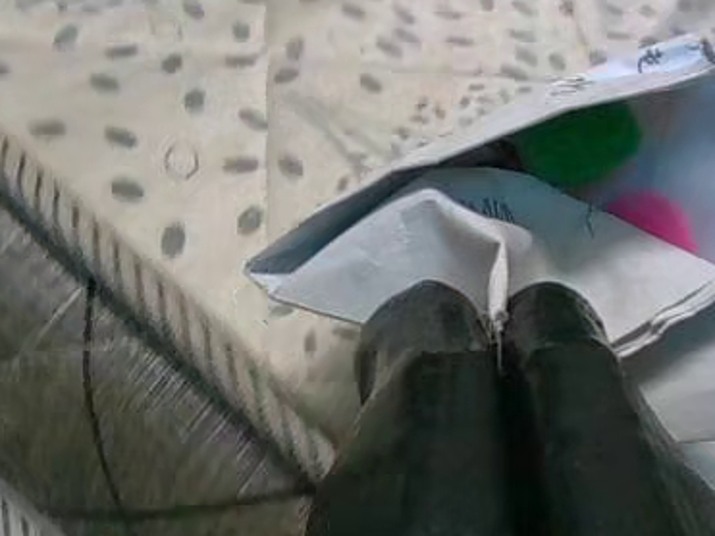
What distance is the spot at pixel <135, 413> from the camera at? 5.9 inches.
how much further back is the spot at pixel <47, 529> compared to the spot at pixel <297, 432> 1.4 inches.
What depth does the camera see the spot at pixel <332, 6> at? 9.0 inches.
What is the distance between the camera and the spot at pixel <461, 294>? 4.2 inches.
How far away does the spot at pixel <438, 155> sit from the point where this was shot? 5.0 inches.
